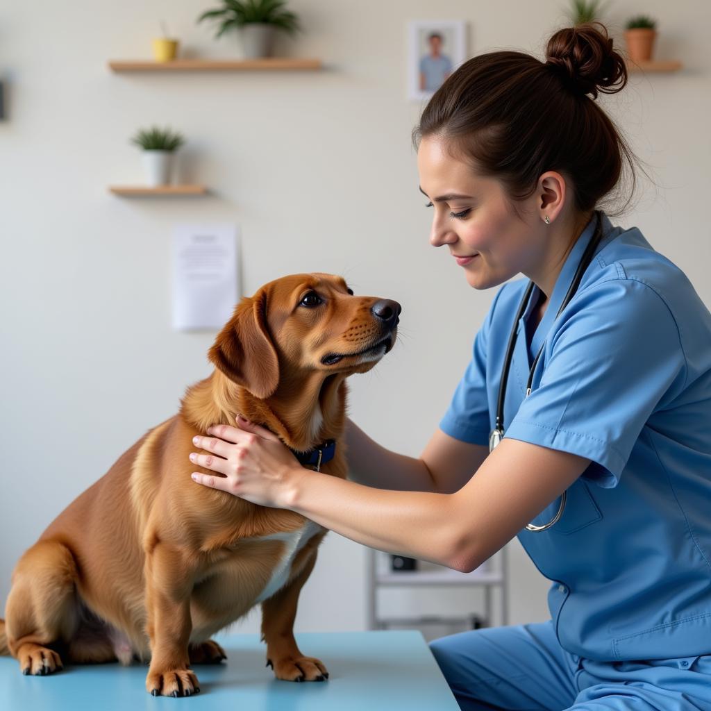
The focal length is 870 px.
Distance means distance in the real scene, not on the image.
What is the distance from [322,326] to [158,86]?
204cm

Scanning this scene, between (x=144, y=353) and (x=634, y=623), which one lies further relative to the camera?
(x=144, y=353)

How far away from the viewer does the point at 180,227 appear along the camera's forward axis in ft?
10.2

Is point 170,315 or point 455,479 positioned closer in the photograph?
point 455,479

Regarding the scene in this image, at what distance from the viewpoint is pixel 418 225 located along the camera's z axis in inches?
124

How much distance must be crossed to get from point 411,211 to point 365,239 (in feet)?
0.64

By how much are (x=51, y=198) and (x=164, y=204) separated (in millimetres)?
406

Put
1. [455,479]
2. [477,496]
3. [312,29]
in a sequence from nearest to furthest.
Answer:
[477,496] < [455,479] < [312,29]

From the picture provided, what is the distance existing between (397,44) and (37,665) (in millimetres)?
2459

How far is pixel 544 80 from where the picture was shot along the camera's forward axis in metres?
1.27

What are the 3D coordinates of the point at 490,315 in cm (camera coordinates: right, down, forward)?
(25, -7, 157)

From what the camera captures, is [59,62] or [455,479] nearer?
[455,479]

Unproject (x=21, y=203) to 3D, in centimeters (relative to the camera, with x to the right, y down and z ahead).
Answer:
(-120, -55, 311)

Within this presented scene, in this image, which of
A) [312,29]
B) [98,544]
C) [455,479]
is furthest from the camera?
[312,29]

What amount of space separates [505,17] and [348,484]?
239 centimetres

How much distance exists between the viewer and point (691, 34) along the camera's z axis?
3123mm

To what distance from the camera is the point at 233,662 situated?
144 centimetres

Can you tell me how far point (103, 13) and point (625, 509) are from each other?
105 inches

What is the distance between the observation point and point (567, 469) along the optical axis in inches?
44.7

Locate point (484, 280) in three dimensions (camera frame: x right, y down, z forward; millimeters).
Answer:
(201, -118, 1351)

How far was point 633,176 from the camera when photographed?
1.37 metres

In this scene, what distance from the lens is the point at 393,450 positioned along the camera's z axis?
10.4 ft

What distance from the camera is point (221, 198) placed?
3129 mm
